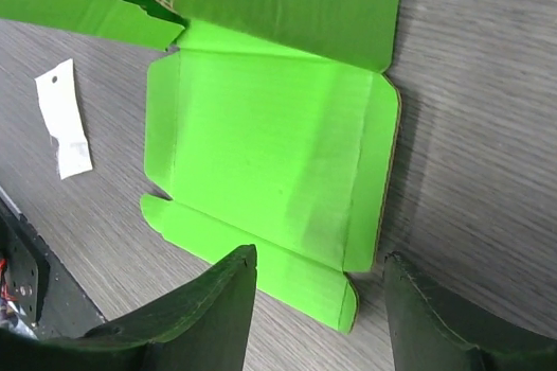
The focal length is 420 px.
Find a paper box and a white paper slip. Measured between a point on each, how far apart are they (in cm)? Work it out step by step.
Paper box: at (272, 109), depth ~ 17.3 cm
White paper slip: at (57, 102), depth ~ 29.3 cm
Difference in the image plane ~ 17.3 cm
Depth difference = 29.3 - 17.3 = 12.0 cm
Total distance = sqrt(difference in the image plane**2 + depth difference**2) = sqrt(17.3**2 + 12.0**2) = 21.1 cm
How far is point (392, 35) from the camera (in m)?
0.136
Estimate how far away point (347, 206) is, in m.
0.154
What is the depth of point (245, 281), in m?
0.130
